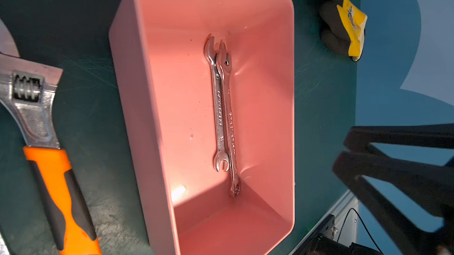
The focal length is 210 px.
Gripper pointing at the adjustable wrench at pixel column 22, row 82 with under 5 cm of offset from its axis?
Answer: No.
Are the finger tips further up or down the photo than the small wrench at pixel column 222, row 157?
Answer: The finger tips are further down in the photo.
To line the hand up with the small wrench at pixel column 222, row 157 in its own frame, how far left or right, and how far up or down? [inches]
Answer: The alignment correction needed for the small wrench at pixel column 222, row 157 in the gripper's frame is 0.8 in right and 2.6 in down.
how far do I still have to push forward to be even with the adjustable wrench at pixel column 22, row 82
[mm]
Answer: Approximately 77 mm.
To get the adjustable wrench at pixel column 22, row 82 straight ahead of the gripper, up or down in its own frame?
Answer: For pointing at the adjustable wrench at pixel column 22, row 82, the required vertical shift in the gripper's frame is up.
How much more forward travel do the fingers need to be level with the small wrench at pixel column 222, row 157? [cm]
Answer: Around 16.6 cm to go.
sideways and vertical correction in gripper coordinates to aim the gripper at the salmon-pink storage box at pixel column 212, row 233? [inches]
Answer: It's 0.3 in right and 5.0 in down in the gripper's frame.
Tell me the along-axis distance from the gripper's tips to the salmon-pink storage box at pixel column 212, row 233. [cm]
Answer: 10.9 cm in the pointing direction.
